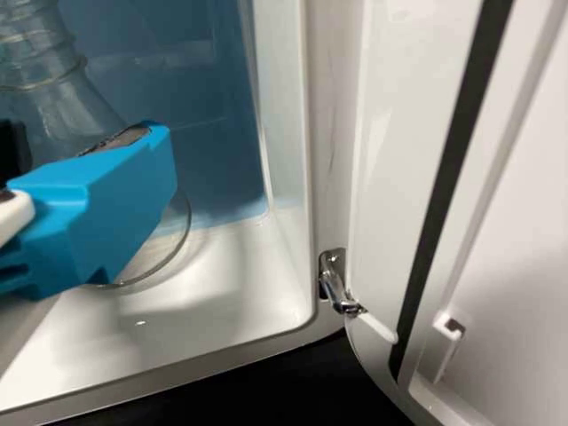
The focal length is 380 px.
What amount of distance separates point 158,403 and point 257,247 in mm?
98

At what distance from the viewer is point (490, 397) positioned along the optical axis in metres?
0.13

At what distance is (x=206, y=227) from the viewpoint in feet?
0.82

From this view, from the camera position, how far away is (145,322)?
206mm

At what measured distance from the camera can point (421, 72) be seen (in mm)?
88

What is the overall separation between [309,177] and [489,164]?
6.1 cm

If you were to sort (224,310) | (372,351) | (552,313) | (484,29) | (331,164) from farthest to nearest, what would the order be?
(224,310), (372,351), (331,164), (552,313), (484,29)

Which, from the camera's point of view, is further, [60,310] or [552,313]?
[60,310]

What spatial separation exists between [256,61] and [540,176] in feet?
0.41

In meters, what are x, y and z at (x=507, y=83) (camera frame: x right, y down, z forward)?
(0.043, -0.025, 0.074)

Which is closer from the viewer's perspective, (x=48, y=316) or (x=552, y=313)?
(x=552, y=313)

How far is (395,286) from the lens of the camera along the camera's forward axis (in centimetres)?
13.5

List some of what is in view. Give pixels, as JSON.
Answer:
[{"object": "clear glass flask", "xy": [44, 80]}]

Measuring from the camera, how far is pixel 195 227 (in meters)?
0.25

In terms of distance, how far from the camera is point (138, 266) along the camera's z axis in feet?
0.76

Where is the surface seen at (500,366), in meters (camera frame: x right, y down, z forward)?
(0.068, 0.047, 0.121)

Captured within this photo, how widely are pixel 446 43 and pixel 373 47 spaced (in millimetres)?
21

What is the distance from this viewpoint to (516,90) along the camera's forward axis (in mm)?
74
